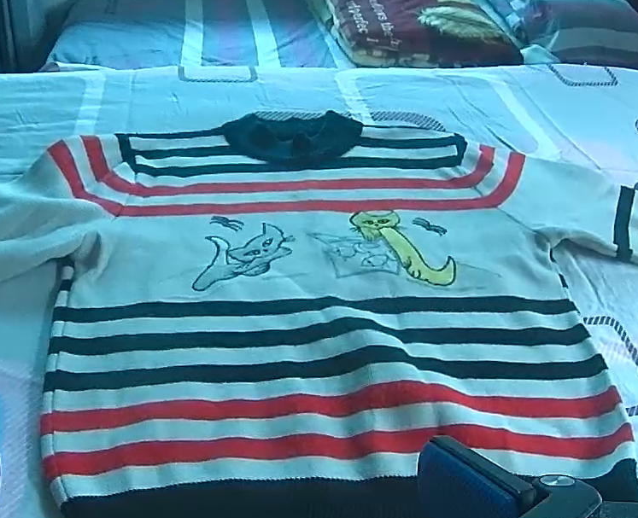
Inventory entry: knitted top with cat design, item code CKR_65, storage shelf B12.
How much distance lies between the spot at pixel (160, 412) and the spot at pixel (581, 247), point to point? Give it in cm. Answer in JSON.
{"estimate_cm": 45.6}

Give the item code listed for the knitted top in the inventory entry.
CKR_65

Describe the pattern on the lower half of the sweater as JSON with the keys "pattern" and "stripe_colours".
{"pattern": "horizontal stripes", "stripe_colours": ["black", "red"]}

Find the real distance, not the image one, between the spot at pixel (190, 385) and the striped sweater at (323, 330). Give it in cm. Answer in JSON.
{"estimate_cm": 11.3}

What's the distance from my viewpoint to the spot at pixel (252, 225)? Give it in cm. Answer in JSON.
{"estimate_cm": 60.0}

Tell me how far into the scene the striped sweater at (323, 330) sits, measured from the camera. Give it in cm. Answer in JSON.
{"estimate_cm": 49.3}

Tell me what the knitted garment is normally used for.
It is worn on the upper body to keep warm.

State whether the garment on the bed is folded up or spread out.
Spread out flat

